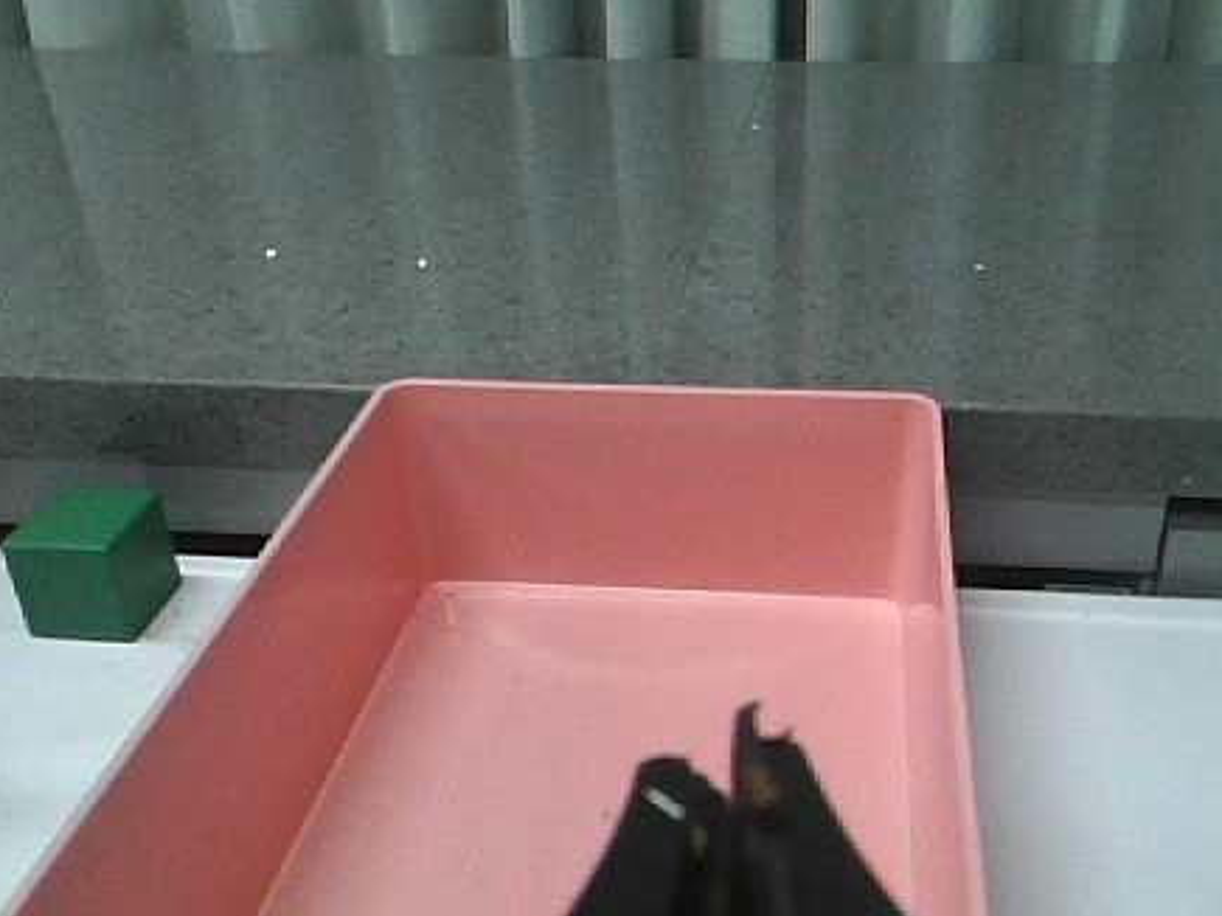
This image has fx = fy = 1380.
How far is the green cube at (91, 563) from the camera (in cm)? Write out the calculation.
Physical size ≈ 6.6 cm
Endpoints: (91, 490), (91, 639)
Size in pixels = 639 - 490 = 149 px
Distance = focal length × physical size / size in pixels = 1380 × 6.6 / 149 = 61.1 cm
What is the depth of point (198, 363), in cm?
63.6
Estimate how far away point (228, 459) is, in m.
0.640
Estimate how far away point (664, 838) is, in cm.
9.6
